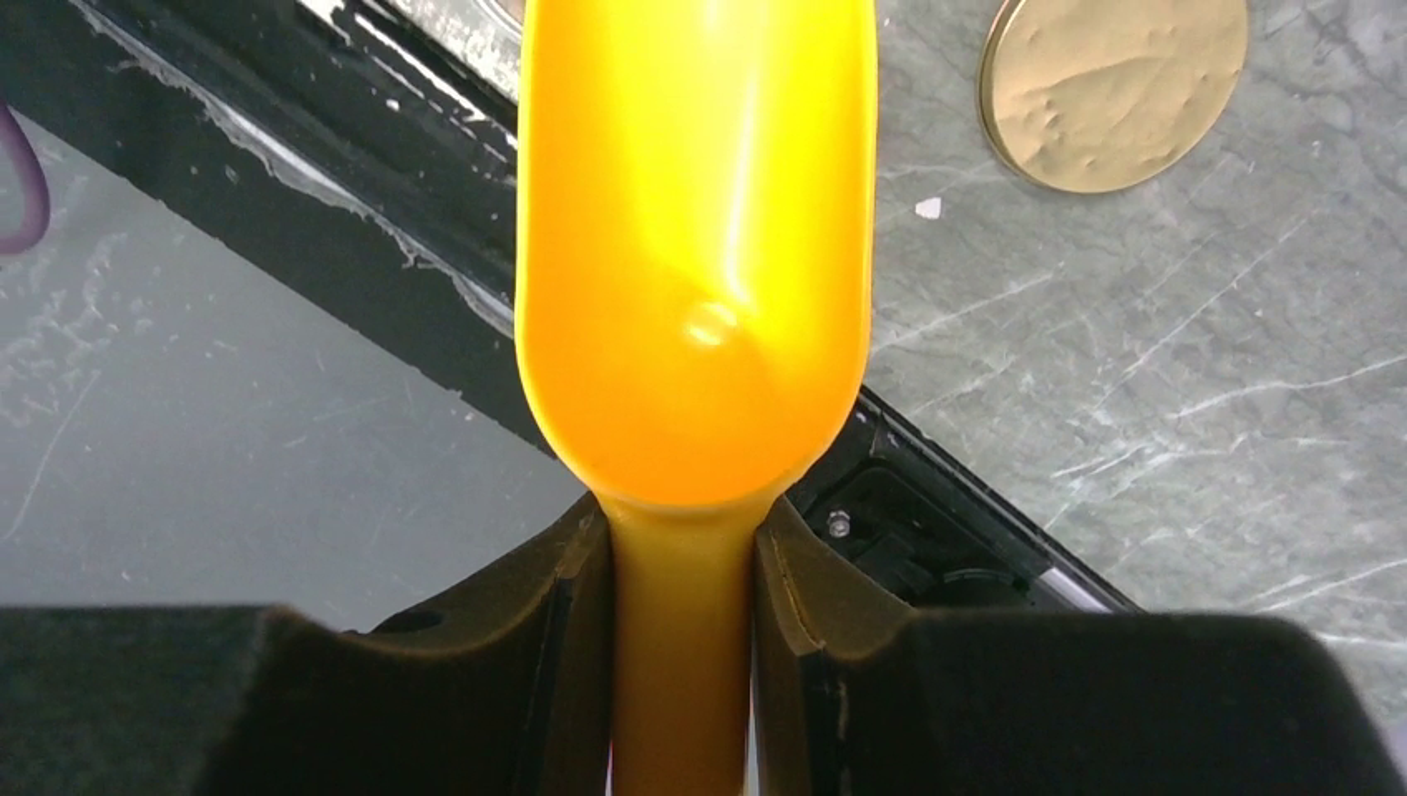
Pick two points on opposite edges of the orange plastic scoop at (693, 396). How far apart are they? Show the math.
Actual size ≈ 5.3 cm
Edge pixels: (528, 393), (853, 399)
Apparent size = sqrt((853 - 528)^2 + (399 - 393)^2) = 325 px
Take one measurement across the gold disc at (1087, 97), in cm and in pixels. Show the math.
Actual size ≈ 8.3 cm
Edge pixels: (979, 97), (1228, 97)
Apparent size = 1228 - 979 = 249 px
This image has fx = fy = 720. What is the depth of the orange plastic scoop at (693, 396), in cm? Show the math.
Distance = focal length * actual size / apparent size = 720 * 5.3 / 325 = 11.7 cm
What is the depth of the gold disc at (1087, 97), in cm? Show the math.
Distance = focal length * actual size / apparent size = 720 * 8.3 / 249 = 24.0 cm
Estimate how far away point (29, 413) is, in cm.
35.4
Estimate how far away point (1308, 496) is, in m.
0.336
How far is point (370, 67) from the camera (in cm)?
26.6
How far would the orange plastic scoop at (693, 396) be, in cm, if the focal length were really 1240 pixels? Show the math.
Distance = focal length * actual size / apparent size = 1240 * 5.3 / 325 = 20.2 cm
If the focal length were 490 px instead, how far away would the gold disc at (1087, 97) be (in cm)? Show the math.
Distance = focal length * actual size / apparent size = 490 * 8.3 / 249 = 16.3 cm
